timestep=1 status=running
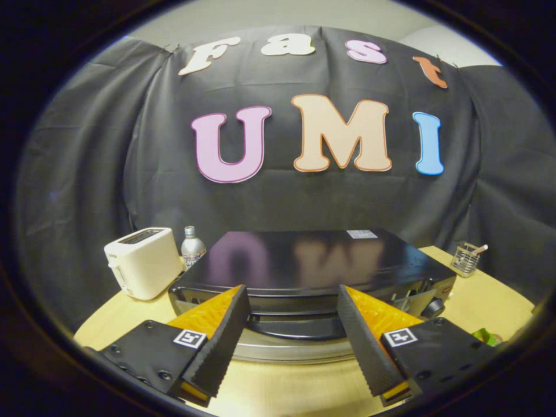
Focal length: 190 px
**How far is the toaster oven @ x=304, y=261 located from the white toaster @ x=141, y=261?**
37.8 centimetres

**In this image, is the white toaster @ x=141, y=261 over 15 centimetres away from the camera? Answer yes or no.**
yes

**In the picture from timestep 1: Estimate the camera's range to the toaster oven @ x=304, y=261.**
21.8 centimetres

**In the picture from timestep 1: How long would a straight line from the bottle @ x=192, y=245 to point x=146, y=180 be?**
49.2 centimetres

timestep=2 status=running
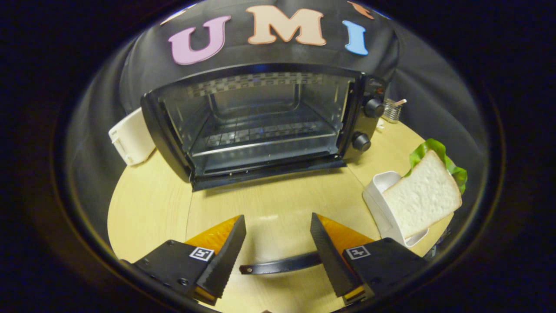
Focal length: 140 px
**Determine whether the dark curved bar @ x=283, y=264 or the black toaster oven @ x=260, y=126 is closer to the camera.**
the dark curved bar

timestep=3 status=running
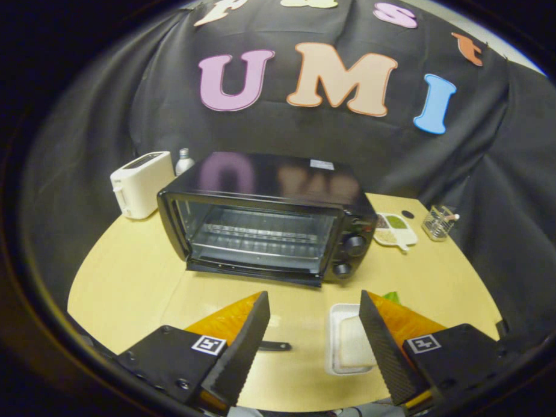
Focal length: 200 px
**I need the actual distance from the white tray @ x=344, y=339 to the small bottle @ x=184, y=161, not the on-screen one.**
59.2 centimetres

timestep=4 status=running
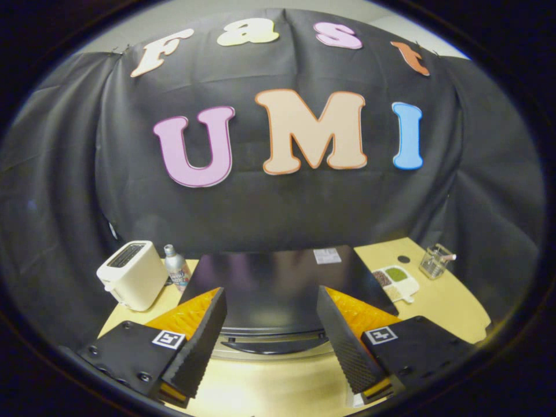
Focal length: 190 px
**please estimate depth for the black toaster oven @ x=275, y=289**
25.7 centimetres

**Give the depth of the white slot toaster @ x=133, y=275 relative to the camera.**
34.8 centimetres

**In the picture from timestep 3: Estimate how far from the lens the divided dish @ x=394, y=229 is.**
48.3 centimetres

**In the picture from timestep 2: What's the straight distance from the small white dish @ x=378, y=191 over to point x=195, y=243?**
21.7 centimetres

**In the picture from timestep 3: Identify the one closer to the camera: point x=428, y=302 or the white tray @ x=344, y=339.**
the white tray @ x=344, y=339

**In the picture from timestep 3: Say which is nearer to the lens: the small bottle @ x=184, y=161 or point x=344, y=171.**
point x=344, y=171

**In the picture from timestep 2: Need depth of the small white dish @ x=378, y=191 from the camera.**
16.0 centimetres

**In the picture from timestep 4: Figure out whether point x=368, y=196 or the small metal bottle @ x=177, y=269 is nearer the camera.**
the small metal bottle @ x=177, y=269

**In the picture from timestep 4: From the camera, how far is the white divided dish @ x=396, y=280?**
44.1 centimetres

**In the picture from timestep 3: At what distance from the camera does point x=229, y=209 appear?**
49.6 centimetres

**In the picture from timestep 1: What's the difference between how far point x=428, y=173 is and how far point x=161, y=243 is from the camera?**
11.6 centimetres

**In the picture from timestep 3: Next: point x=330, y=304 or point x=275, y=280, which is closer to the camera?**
point x=330, y=304

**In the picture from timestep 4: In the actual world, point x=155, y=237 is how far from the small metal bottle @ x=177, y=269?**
35.2 centimetres

